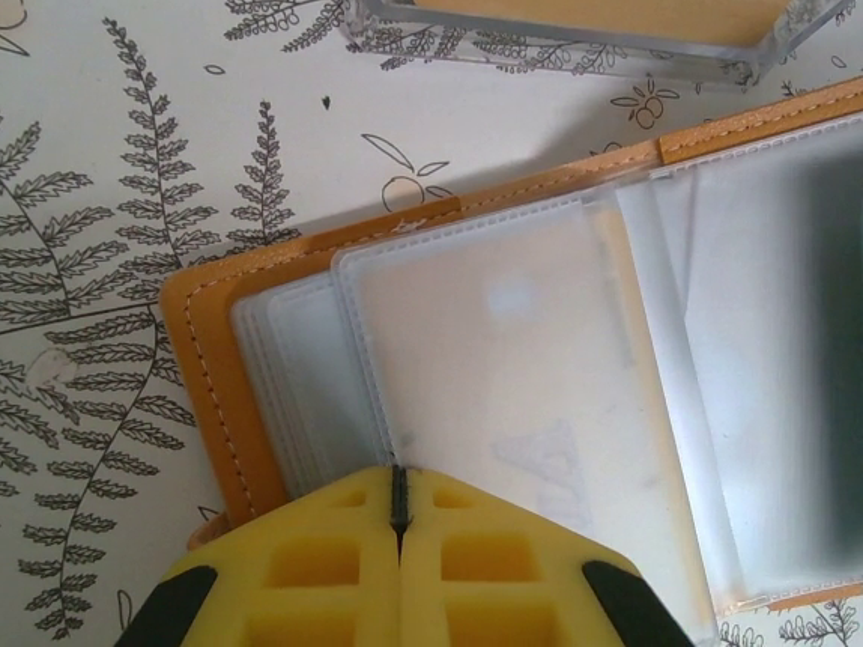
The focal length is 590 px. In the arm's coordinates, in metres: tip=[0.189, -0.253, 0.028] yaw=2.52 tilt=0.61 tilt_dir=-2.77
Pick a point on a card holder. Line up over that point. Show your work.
Card holder: pixel (209, 378)
Going straight down, the gripper lands at: (365, 475)
Gap right in the image ≈ -0.028 m
Gap up in the image ≈ 0.020 m
Image right, in the arm's axes = (cos(yaw), sin(yaw)) = (cos(2.52), sin(2.52)) = (-0.813, 0.582)
Image up, in the arm's axes = (-sin(yaw), cos(yaw)) = (-0.582, -0.813)
Move = gap right × image right + gap up × image up = -0.028 × (-0.813, 0.582) + 0.020 × (-0.582, -0.813) = (0.011, -0.033) m
New position = tip + move = (0.189, -0.253) + (0.011, -0.033) = (0.200, -0.286) m
Length of the move = √(0.011² + (-0.033)²) = 0.035 m
Already lined up (within 0.02 m)? 0.035 ≥ 0.02, so no
